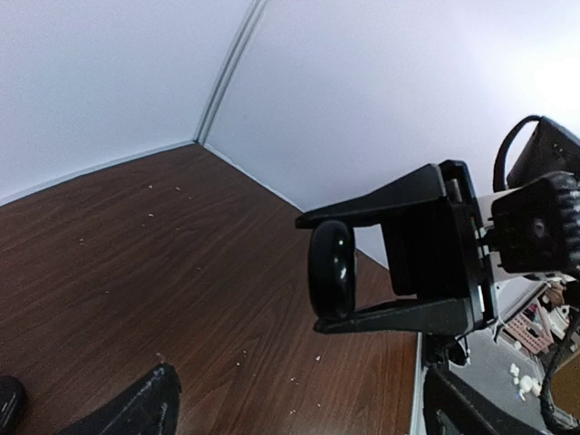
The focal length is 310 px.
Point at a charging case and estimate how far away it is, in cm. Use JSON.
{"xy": [331, 269], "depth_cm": 12.6}
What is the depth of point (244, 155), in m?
0.813
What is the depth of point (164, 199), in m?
0.534
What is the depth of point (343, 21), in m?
0.601
